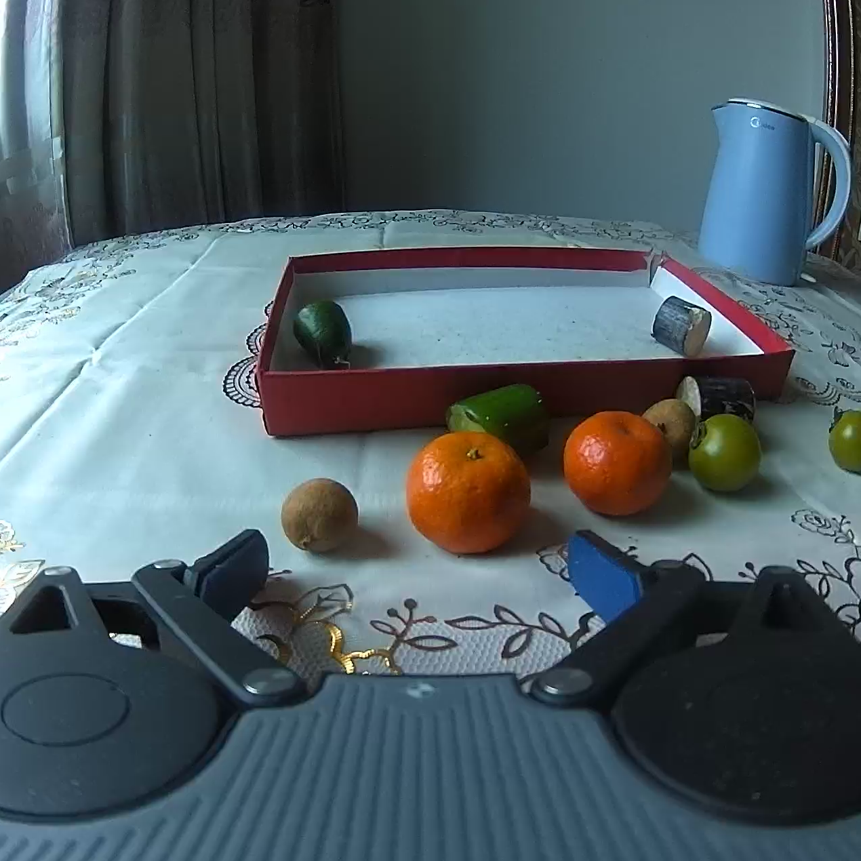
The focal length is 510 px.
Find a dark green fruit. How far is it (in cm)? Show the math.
Location: (322, 327)
Endpoints: (294, 334), (351, 334)
Span in pixels = 351 - 294 = 57 px
True span ≈ 3.2 cm
Distance = focal length · true span / span in pixels = 510 · 3.2 / 57 = 28.6 cm
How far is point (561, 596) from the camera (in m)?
0.151
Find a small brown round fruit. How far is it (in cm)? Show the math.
Location: (318, 511)
Endpoints: (281, 515), (358, 515)
Span in pixels = 358 - 281 = 77 px
True span ≈ 2.6 cm
Distance = focal length · true span / span in pixels = 510 · 2.6 / 77 = 17.2 cm
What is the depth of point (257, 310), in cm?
35.9
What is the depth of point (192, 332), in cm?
32.7
